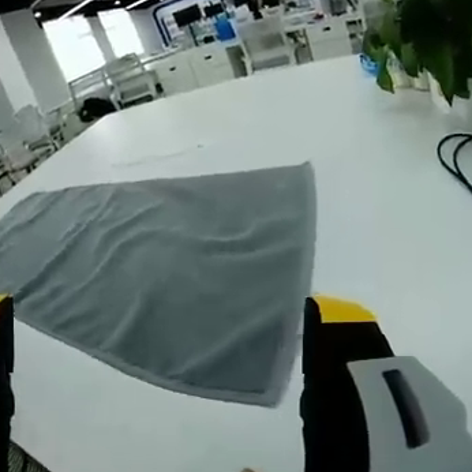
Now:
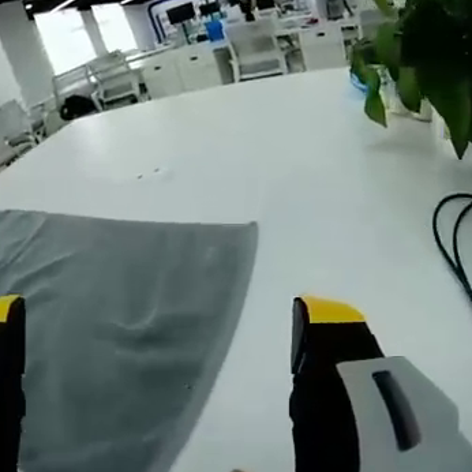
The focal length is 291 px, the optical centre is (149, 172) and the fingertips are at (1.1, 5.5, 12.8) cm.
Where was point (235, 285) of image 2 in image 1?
[305, 208]
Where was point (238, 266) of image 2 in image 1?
[305, 193]
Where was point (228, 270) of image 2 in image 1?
[298, 197]
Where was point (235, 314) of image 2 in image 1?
[311, 229]
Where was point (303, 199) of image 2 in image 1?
[339, 146]
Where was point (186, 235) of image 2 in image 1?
[252, 178]
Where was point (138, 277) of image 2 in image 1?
[224, 211]
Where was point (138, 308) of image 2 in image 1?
[223, 236]
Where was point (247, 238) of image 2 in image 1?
[305, 173]
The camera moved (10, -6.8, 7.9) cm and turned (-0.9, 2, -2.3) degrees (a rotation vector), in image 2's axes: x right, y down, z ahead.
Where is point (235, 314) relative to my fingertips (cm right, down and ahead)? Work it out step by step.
Match in image 1: (311, 229)
Lens distortion: too large to triangulate
Estimated depth: about 22.4 cm
Right of the camera: about 7.5 cm
Down from the camera: about 12.4 cm
From the fingertips = (right, down, depth) - fingertips = (7.5, 12.4, 22.4) - (1.1, 5.5, 12.8) = (6.4, 6.9, 9.6) cm
Would the fingertips close on that exact spot? no
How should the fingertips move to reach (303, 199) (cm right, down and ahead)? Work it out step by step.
Match in image 1: (339, 146)
Lens distortion: too large to triangulate
Estimated depth: about 32.2 cm
Right of the camera: about 19.0 cm
Down from the camera: about 3.4 cm
From the fingertips = (right, down, depth) - fingertips = (19.0, 3.4, 32.2) - (1.1, 5.5, 12.8) = (17.9, -2.1, 19.4) cm
Would the fingertips close on that exact spot? no
